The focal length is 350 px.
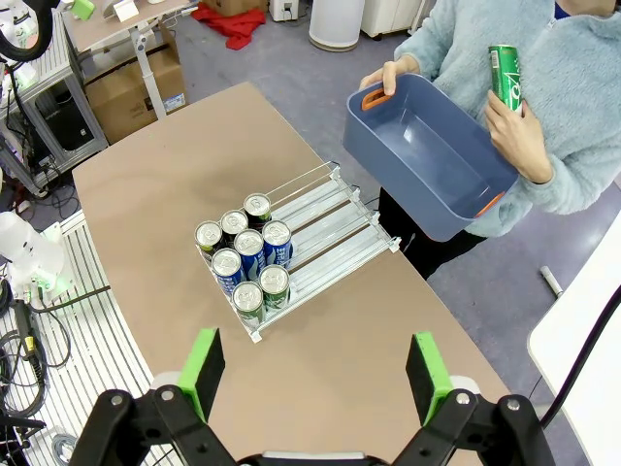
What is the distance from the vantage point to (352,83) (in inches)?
89.30

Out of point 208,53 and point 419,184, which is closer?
point 419,184

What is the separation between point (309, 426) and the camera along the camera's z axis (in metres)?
0.604

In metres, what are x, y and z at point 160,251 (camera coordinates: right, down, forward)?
(-0.334, 0.023, 0.737)

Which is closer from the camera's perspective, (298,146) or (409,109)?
(409,109)

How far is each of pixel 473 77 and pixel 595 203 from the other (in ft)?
7.889

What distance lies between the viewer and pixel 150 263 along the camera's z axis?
0.725 meters

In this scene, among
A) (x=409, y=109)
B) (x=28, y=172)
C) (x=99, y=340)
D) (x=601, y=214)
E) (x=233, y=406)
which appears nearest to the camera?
(x=233, y=406)

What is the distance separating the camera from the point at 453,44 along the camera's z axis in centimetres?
59.3

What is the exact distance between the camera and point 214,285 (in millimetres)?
714

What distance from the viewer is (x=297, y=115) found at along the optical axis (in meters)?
2.103

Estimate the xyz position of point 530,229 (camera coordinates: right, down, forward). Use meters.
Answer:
(1.398, -0.076, 1.913)

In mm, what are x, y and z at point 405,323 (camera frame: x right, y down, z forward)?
(200, 172, 702)

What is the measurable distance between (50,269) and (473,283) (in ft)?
6.142

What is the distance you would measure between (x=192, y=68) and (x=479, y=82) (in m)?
2.281

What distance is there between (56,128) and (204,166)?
5.155ft

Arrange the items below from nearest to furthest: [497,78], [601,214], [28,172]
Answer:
[497,78]
[28,172]
[601,214]

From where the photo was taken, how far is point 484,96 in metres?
0.571

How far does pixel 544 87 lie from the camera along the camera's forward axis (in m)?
0.457

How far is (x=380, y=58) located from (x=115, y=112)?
1.935m

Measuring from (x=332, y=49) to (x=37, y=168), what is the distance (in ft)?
7.139

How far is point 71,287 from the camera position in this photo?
2.645ft
